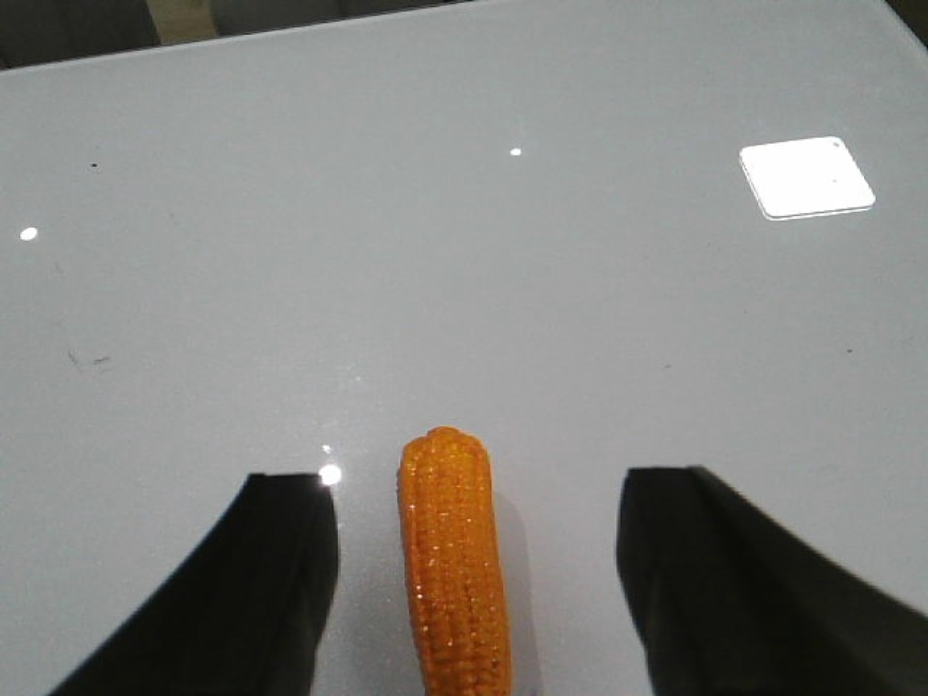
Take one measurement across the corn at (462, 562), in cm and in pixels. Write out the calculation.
Physical span ≈ 4.1 cm
Edge pixels: (405, 569), (499, 558)
Span in pixels = √((499 − 405)² + (569 − 558)²) = 95 px
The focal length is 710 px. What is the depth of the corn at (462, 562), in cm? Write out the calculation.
Depth = focal length × physical span ÷ span in pixels = 710 × 4.1 ÷ 95 = 30.6 cm
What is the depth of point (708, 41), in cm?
60.9
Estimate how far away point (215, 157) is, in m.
0.581
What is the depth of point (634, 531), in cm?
10.4
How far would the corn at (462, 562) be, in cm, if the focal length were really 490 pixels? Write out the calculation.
Depth = focal length × physical span ÷ span in pixels = 490 × 4.1 ÷ 95 = 21.1 cm
